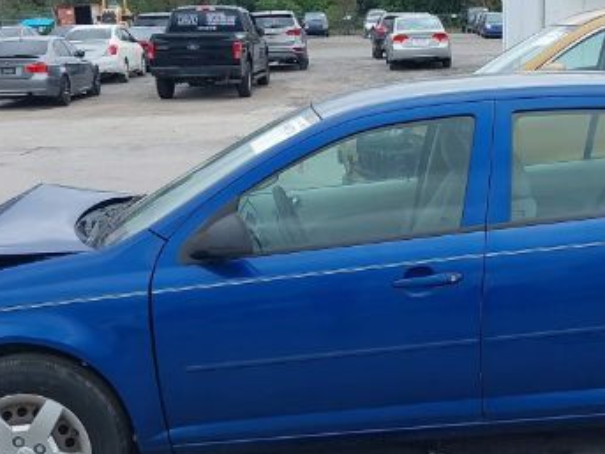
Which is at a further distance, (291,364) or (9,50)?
(9,50)

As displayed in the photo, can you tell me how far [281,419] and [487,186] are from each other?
1182 mm

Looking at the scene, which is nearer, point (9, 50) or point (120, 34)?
point (9, 50)

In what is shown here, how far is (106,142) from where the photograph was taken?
18.3 meters

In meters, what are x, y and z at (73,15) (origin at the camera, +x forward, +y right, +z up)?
(52.66, -9.72, 9.03)

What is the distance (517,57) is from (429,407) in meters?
6.79

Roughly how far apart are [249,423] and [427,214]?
1.04m

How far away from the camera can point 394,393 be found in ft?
14.8

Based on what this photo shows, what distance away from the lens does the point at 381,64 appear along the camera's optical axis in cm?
3582

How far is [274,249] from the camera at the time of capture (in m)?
4.51

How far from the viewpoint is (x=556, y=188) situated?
4591 millimetres

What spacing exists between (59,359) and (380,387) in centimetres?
119

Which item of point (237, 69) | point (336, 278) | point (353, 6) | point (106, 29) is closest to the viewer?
point (336, 278)

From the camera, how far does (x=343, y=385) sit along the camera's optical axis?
4.48 meters

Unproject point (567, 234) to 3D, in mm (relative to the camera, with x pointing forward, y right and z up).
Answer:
(4469, 1005, -26)

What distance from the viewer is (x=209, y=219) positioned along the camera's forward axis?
4.51 meters

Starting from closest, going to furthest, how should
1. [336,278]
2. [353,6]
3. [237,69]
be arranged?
1. [336,278]
2. [237,69]
3. [353,6]

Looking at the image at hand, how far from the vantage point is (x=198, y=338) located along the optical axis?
4437 millimetres

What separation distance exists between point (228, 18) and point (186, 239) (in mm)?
21987

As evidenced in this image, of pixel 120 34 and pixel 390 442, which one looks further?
pixel 120 34

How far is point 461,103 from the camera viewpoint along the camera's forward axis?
15.2 feet

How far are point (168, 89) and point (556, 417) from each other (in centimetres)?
2199

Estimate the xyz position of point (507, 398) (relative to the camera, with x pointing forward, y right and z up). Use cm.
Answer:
(453, 79, -66)
